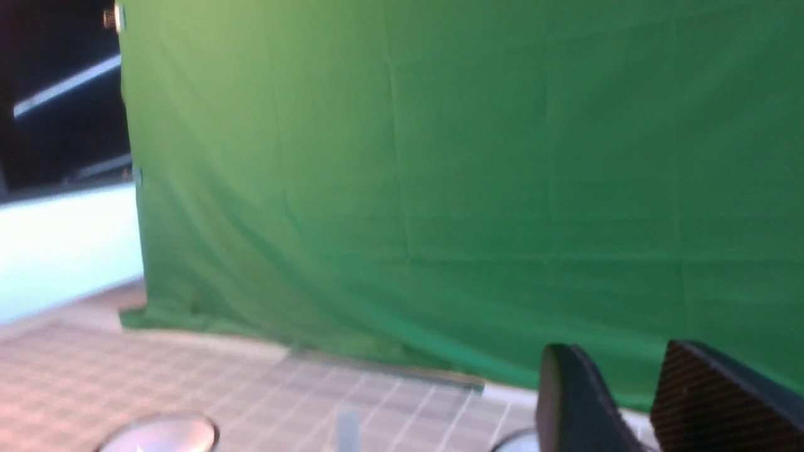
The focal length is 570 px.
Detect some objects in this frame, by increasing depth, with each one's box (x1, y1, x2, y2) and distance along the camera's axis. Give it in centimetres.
1. green cloth backdrop: [121, 0, 804, 409]; 70.5 cm
2. light blue object: [0, 183, 143, 325]; 115.7 cm

